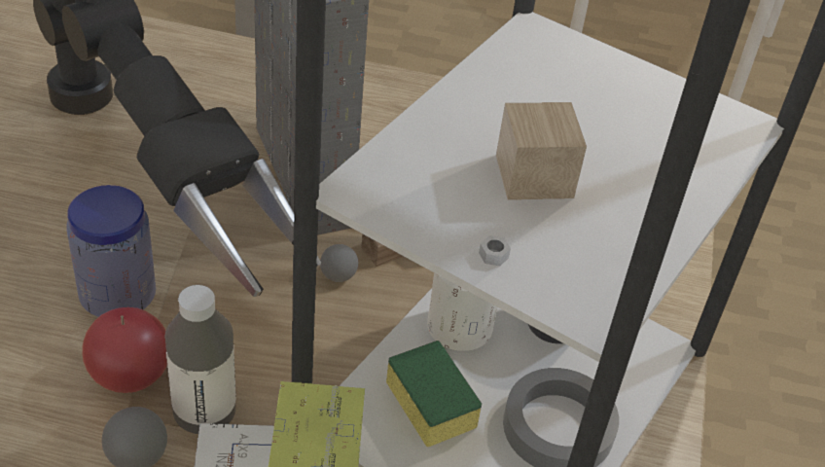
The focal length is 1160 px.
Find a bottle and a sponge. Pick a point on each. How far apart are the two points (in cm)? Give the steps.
Bottle: at (200, 362), depth ≈ 99.7 cm
Sponge: at (433, 393), depth ≈ 106.8 cm
Offset in the image plane ≈ 20.4 cm
Depth offset = 106.8 − 99.7 = 7.1 cm
Distance = √(offset in the image plane² + depth offset²) = √(20.4² + 7.1²) = 21.6 cm
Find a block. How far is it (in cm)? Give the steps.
Position in the image: (540, 150)
Edges: (541, 102), (541, 198)
Span in pixels = 198 − 102 = 96 px
Actual span ≈ 7.3 cm
Depth = focal length × actual span / span in pixels = 1160 × 7.3 / 96 = 88.2 cm
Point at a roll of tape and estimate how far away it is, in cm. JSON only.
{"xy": [547, 386], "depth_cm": 111.4}
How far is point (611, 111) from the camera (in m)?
0.974
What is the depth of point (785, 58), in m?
2.781
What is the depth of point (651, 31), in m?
2.816
